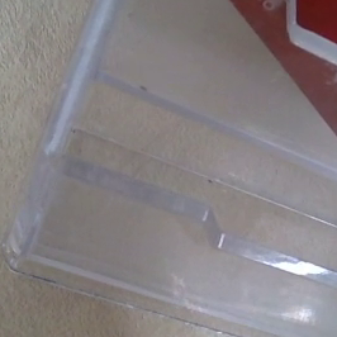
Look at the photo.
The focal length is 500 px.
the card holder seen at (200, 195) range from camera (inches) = 5
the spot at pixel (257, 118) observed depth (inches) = 5
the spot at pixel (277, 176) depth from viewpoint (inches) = 5
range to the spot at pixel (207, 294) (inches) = 4
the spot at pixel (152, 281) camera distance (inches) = 4
